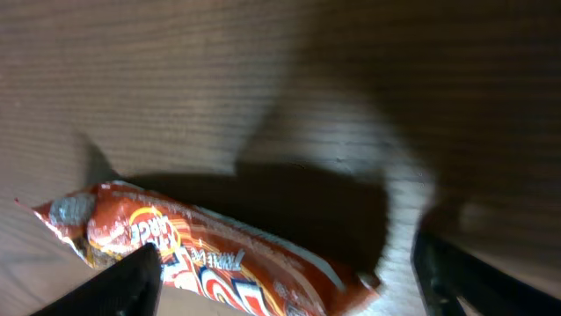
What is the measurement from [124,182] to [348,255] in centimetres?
11.6

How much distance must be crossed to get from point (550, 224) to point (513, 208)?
0.034 ft

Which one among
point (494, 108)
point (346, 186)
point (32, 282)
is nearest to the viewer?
point (494, 108)

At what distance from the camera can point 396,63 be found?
86 millimetres

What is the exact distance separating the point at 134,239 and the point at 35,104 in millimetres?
100

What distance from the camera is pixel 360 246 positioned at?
0.112 m

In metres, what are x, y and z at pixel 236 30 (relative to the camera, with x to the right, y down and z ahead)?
(-0.015, -0.045, 0.101)

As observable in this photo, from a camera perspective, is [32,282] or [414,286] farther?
[32,282]

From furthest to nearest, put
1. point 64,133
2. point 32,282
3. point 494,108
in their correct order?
point 32,282 > point 64,133 > point 494,108

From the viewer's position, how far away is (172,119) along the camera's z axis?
12.4cm

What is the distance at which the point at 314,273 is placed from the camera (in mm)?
98

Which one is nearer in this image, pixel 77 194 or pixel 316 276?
pixel 316 276

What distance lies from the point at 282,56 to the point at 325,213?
0.200ft

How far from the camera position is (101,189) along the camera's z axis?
0.144m

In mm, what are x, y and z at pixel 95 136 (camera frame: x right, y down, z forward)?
(-97, -11, 147)

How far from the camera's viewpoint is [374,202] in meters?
0.104

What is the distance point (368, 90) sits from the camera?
9.2 cm

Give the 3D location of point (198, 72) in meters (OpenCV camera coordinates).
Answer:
(-0.032, -0.034, 0.112)

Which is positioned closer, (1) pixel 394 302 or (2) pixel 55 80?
(1) pixel 394 302

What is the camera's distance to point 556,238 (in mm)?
87

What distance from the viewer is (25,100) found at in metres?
0.158

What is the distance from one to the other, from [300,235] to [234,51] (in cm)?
7.8

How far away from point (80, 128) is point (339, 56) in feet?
0.456
